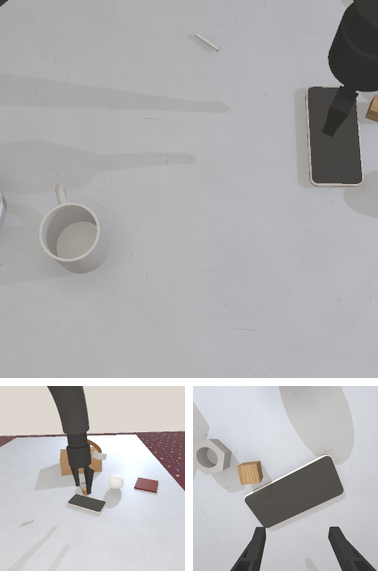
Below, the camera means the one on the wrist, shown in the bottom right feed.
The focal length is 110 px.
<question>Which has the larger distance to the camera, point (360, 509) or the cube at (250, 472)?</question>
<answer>point (360, 509)</answer>
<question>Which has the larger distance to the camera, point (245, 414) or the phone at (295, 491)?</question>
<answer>phone at (295, 491)</answer>
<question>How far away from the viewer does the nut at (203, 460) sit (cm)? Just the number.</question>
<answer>14.7</answer>
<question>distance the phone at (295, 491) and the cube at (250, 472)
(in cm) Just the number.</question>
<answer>7.0</answer>
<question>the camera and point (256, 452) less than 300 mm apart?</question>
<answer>Yes</answer>
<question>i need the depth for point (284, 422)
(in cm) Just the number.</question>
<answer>14.5</answer>
